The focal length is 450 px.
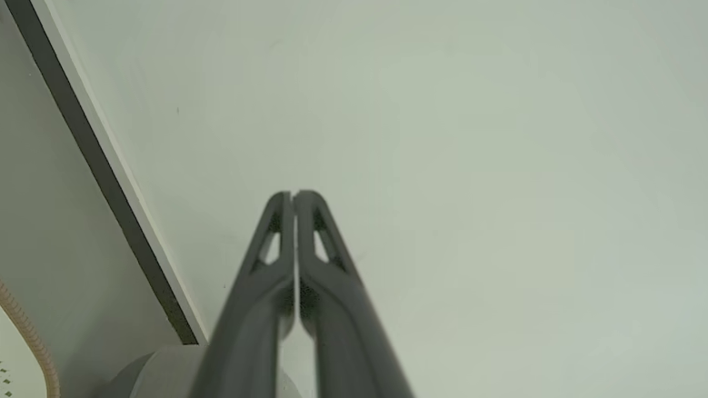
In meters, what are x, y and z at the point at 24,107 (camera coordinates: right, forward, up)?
(-0.492, 0.585, 0.136)

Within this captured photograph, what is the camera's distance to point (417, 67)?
63.9cm

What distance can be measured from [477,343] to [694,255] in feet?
1.359

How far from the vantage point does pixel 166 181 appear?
2.457 feet

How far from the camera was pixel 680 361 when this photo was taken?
1.020 metres

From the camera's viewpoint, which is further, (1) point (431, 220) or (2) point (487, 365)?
(2) point (487, 365)

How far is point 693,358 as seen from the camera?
1.015 m

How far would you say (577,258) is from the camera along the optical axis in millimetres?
853

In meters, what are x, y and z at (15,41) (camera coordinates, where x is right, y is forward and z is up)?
(-0.504, 0.573, 0.236)

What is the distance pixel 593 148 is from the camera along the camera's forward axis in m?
0.720

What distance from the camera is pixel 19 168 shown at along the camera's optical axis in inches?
22.39

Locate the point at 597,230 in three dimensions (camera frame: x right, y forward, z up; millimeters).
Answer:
(408, 816, -51)

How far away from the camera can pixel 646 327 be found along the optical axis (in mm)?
960

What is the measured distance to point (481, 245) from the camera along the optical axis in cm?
83.7

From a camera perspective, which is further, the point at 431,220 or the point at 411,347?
the point at 411,347

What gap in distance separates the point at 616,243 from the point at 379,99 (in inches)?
19.48

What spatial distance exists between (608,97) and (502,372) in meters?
0.648

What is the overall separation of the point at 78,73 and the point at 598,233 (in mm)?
896

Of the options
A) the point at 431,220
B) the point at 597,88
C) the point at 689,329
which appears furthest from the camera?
the point at 689,329

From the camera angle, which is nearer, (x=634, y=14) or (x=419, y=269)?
(x=634, y=14)

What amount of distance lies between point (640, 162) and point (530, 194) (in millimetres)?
162

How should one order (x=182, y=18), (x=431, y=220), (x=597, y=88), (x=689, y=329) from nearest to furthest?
(x=182, y=18) < (x=597, y=88) < (x=431, y=220) < (x=689, y=329)

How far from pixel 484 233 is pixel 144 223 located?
62.0 cm
